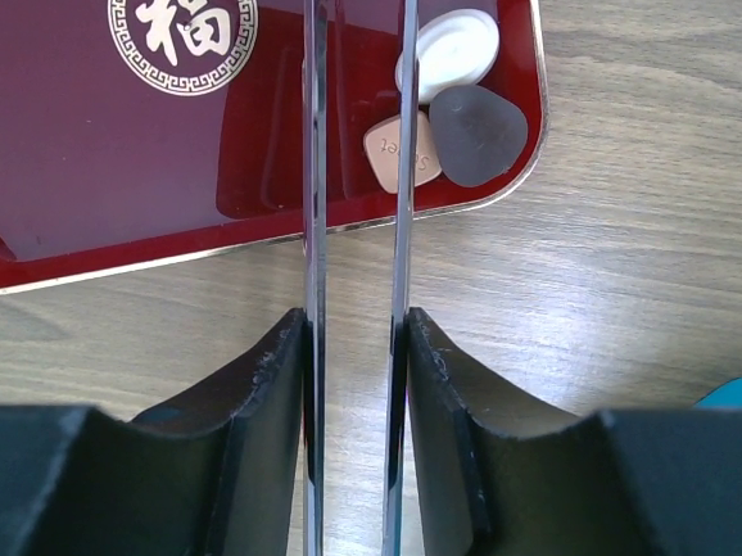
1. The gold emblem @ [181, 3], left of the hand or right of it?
left
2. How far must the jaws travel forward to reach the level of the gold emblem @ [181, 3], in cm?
10.4 cm
